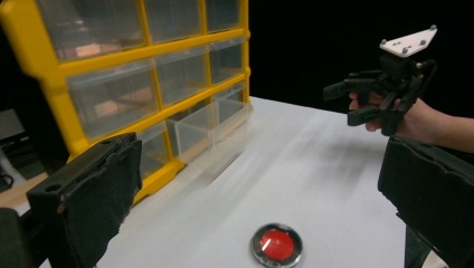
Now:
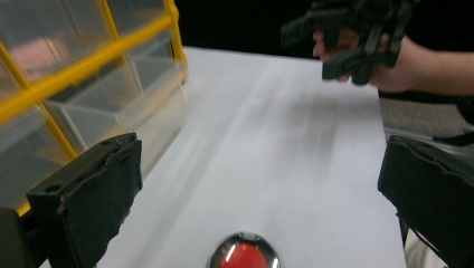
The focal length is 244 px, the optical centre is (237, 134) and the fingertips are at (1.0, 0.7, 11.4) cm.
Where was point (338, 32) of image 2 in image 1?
[368, 95]
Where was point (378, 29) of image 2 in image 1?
[392, 95]
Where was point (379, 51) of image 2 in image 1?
[391, 109]
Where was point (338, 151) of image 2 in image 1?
[363, 181]
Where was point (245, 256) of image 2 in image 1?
[279, 238]
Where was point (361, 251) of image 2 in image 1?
[368, 250]
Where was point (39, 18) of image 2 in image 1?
[165, 71]
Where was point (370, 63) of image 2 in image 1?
[384, 117]
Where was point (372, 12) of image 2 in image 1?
[390, 83]
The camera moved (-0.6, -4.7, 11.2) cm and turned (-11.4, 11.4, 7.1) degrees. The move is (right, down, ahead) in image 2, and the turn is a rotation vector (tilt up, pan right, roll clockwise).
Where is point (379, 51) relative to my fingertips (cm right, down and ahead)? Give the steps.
Same point in image 1: (391, 109)
Lens distortion: small
Corrected for the turn = (391, 109) rotated by (11.4, -11.4, -7.1) degrees = (328, 48)
Disparity in x = 328 − 379 = -51 px
Pixels from centre = 328 − 237 = 91 px
Depth = (focal length × move right − pixels from centre × move ahead) ÷ disparity = (244 × (-0.6) − 91 × 11.2) ÷ (-51) = (-146.4 − 1019.2) ÷ (-51) = -1165.6 ÷ (-51) = 22.9 cm
Right of the camera ≈ 13.5 cm
Down from the camera ≈ -7.8 cm
Offset = (right, down, depth) − fingertips = (13.5, -7.8, 22.9) − (1.0, 0.7, 11.4) = (12.5, -8.5, 11.5) cm
Between the fingers? no
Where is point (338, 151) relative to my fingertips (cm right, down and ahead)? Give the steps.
Same point in image 1: (363, 181)
Lens distortion: small
Corrected for the turn = (363, 181) rotated by (11.4, -11.4, -7.1) degrees = (307, 119)
Disparity in y = 119 − 151 = -32 px
Pixels from centre = 119 − 134 = -15 px
Depth = (focal length × move down − pixels from centre × move ahead) ÷ disparity = (244 × (-4.7) − (-15) × 11.2) ÷ (-32) = (-1146.8 − (-168)) ÷ (-32) = -978.8 ÷ (-32) = 30.6 cm
Right of the camera = (x − centre x) × depth ÷ focal length = (338 − 237) × 30.6 ÷ 244 = 12.7 cm
Down from the camera = (y − centre y) × depth ÷ focal length = (151 − 134) × 30.6 ÷ 244 = 2.1 cm
Offset = (right, down, depth) − fingertips = (12.7, 2.1, 30.6) − (1.0, 0.7, 11.4) = (11.7, 1.4, 19.2) cm
Between the fingers? no
